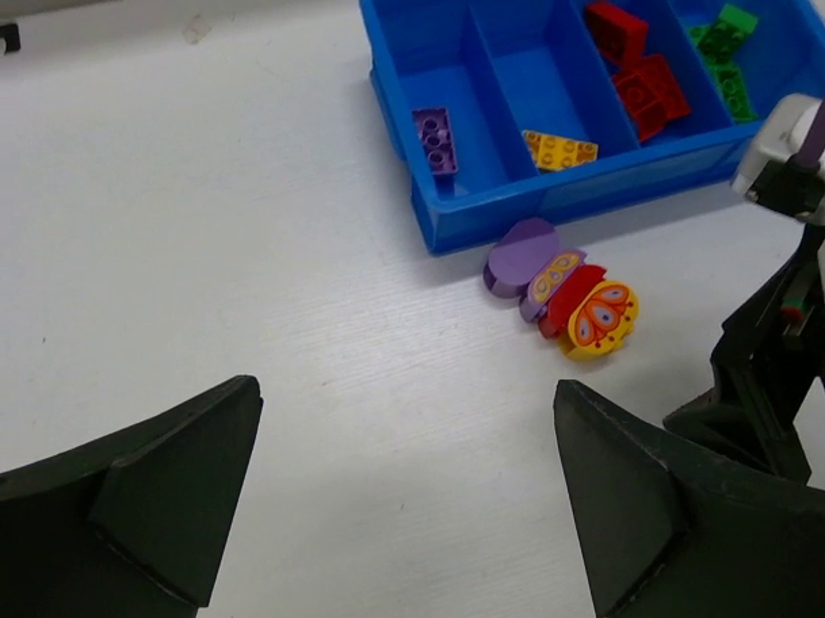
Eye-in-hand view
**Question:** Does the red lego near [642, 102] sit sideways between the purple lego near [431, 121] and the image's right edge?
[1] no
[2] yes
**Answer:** 2

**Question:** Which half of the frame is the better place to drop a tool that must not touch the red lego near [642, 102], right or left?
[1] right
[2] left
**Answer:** 2

